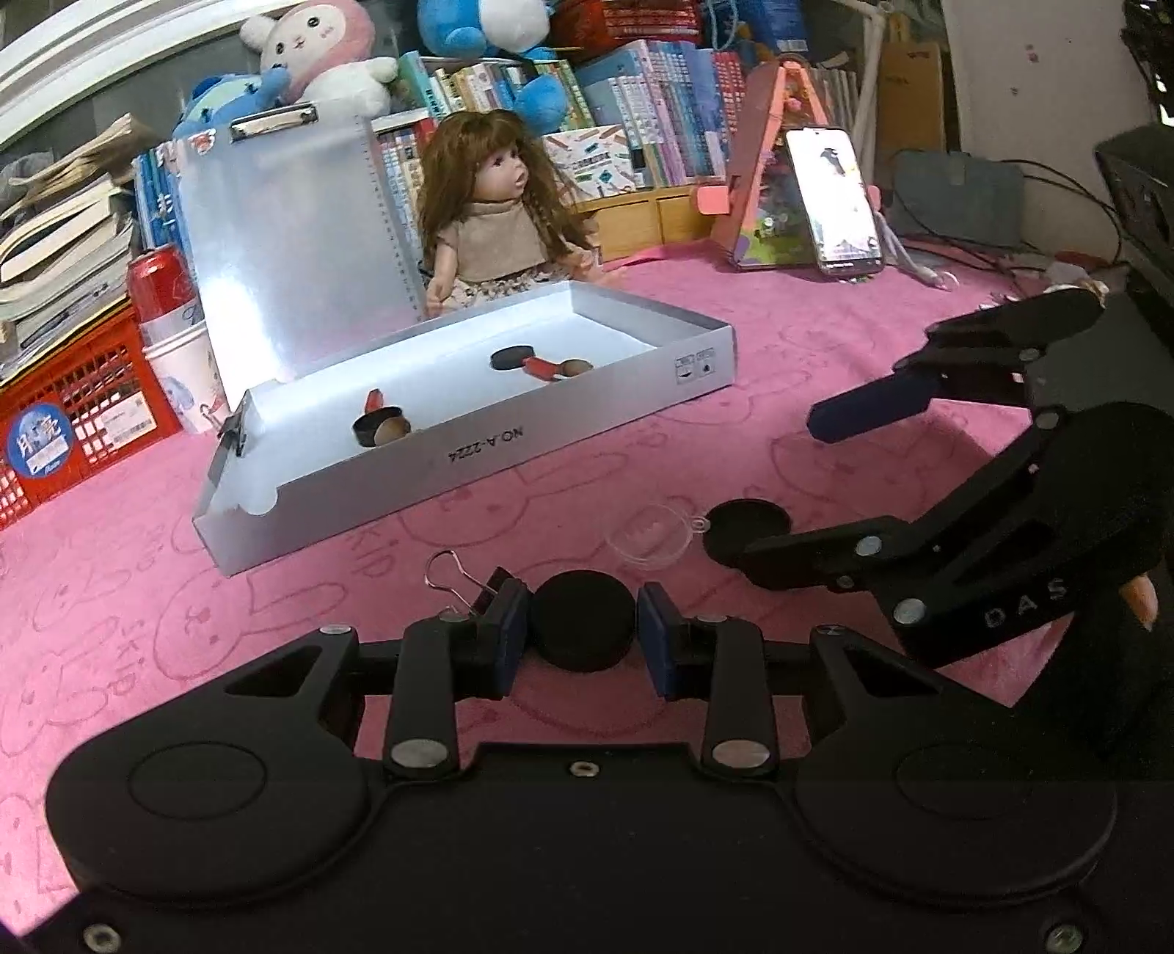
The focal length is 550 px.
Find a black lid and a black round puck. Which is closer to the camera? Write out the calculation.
Black lid: pixel (745, 525), depth ≈ 20.0 cm
Black round puck: pixel (582, 613), depth ≈ 16.1 cm
Comparison: 16.1 < 20.0
Answer: black round puck
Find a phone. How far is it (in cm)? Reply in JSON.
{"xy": [837, 202], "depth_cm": 48.4}
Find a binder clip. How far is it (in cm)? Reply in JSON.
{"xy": [459, 580], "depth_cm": 20.9}
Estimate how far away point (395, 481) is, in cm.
24.8
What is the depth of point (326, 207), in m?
0.491
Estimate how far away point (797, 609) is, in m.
0.169
